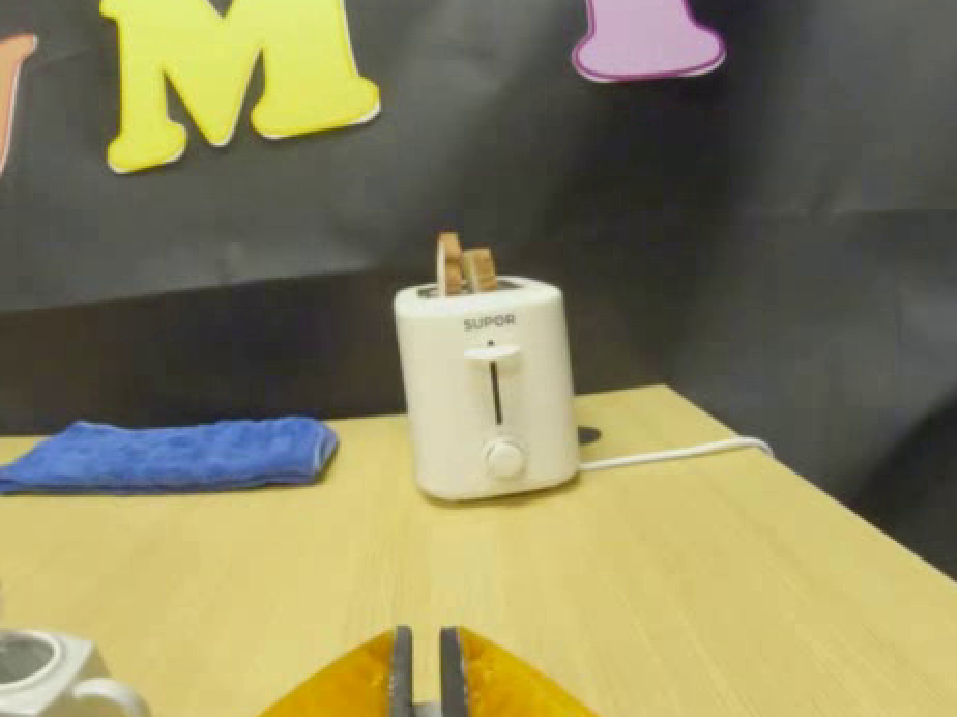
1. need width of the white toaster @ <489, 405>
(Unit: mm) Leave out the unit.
121
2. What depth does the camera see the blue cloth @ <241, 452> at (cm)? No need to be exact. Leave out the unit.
64
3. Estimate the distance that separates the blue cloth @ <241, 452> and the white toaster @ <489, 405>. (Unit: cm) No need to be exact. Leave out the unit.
27
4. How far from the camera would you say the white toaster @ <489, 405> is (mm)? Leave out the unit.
492
